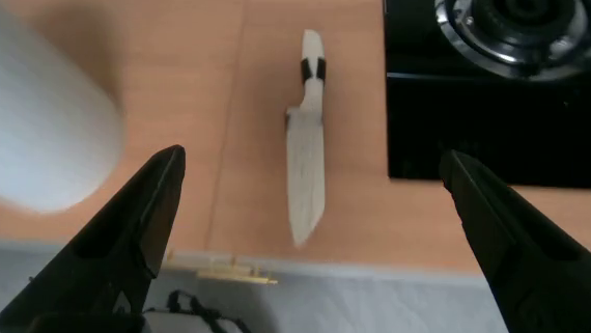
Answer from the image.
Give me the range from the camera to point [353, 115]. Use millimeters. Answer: 425 millimeters
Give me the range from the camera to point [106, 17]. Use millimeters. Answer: 507 millimeters
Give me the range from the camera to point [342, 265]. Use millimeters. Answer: 357 millimeters
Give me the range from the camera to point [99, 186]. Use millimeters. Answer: 387 millimeters
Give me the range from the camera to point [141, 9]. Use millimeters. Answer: 508 millimeters
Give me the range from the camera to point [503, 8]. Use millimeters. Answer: 456 millimeters
